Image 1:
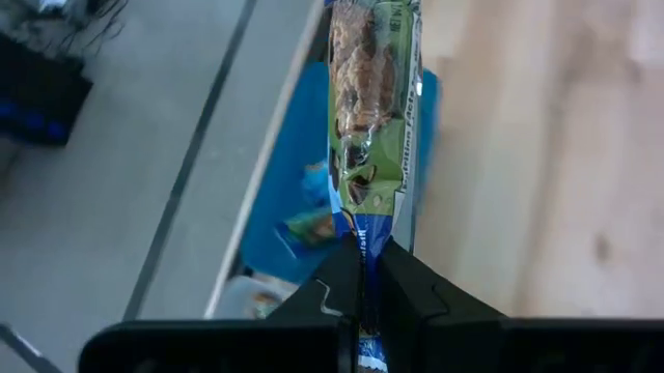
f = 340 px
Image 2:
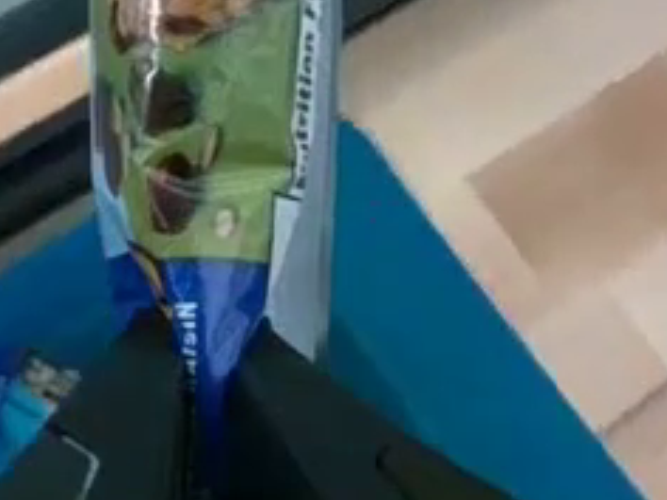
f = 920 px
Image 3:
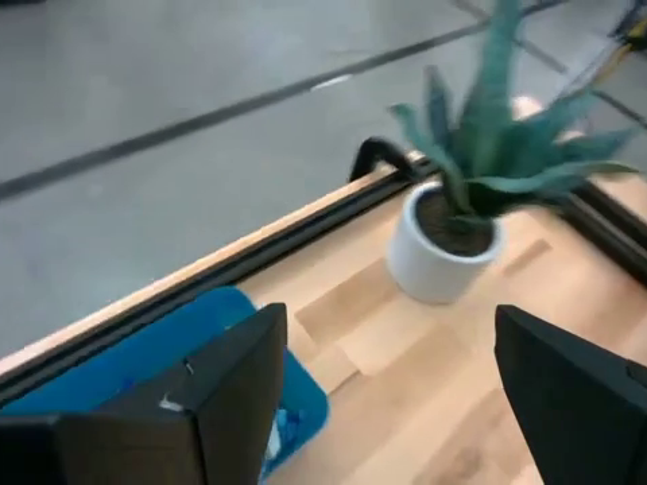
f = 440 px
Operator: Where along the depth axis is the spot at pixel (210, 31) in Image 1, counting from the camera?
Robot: 1.85 m.
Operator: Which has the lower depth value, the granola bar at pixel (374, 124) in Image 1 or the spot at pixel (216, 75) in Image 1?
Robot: The granola bar at pixel (374, 124) in Image 1 is closest.
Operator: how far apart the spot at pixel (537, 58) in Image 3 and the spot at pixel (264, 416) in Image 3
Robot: About 2.88 m apart.
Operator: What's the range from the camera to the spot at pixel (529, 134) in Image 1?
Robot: Roughly 0.28 m from the viewpoint.
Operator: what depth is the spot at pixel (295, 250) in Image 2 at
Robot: 0.10 m or so.
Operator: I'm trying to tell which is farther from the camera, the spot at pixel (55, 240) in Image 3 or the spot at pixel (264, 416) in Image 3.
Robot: That would be the spot at pixel (55, 240) in Image 3.
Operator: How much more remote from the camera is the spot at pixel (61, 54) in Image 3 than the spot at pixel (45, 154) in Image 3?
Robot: Just about 0.33 m.
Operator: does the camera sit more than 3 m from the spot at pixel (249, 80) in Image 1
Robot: Nope.
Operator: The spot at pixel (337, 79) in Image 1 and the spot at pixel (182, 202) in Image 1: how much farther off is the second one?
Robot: Just about 1.49 m.
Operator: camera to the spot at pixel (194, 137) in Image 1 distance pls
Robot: Around 1.67 m.
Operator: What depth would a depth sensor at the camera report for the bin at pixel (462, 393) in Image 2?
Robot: 0.23 m or so.
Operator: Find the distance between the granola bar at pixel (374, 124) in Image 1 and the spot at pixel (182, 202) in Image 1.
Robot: It's about 1.66 m.
